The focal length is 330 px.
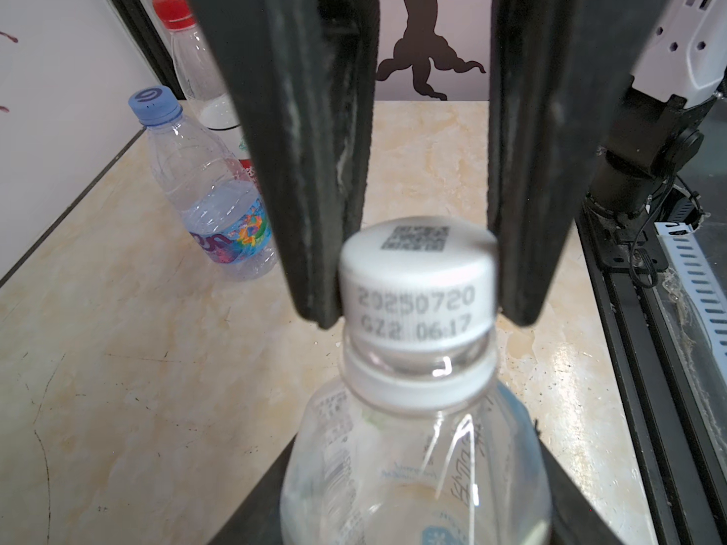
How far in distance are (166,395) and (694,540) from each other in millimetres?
452

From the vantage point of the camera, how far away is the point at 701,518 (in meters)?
0.219

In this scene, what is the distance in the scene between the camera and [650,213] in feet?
1.084

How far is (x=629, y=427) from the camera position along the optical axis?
260 millimetres

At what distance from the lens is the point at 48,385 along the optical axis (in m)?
0.383

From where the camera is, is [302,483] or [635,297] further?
[635,297]

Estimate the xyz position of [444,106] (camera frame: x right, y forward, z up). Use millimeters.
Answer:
(145, 561, 275)

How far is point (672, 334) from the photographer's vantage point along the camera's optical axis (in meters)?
0.288

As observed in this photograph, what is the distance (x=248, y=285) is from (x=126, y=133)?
0.454 metres

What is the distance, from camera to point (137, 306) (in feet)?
1.383

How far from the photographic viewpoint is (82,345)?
40.3 centimetres

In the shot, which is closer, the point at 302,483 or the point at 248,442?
the point at 302,483

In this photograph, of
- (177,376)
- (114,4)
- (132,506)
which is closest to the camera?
(132,506)

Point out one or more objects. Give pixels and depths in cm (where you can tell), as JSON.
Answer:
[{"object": "squat bottle", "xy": [220, 202], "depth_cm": 33.4}, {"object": "blue cap", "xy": [154, 104], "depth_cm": 27.7}, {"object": "clear bottle", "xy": [415, 464]}, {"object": "white cap", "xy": [417, 280], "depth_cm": 5.4}, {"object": "red cap", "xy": [178, 12]}]

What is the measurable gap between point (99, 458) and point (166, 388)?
6.6 centimetres

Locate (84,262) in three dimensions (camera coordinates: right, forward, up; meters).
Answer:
(-0.347, 0.476, 0.014)

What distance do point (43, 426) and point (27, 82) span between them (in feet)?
1.476

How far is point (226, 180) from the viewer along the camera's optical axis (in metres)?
0.329
